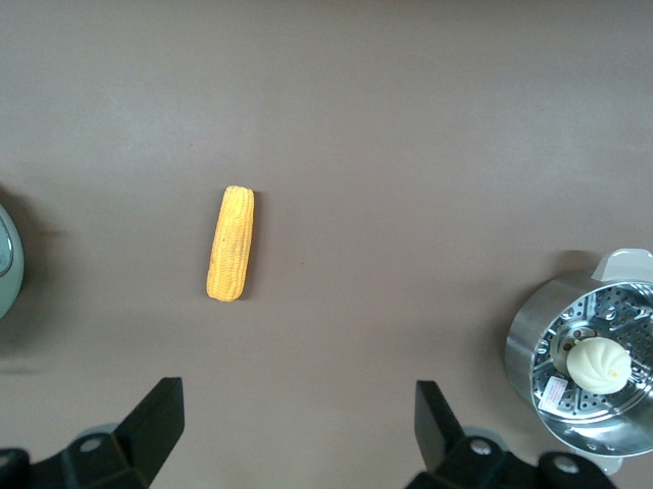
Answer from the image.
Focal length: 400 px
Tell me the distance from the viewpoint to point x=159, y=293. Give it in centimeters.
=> 56.8 centimeters
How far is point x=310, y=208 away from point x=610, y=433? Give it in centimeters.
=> 54.4 centimeters
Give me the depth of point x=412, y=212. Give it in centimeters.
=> 55.0 centimeters
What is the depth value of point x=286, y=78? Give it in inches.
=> 20.7 inches
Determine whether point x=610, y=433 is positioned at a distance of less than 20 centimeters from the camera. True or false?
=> false
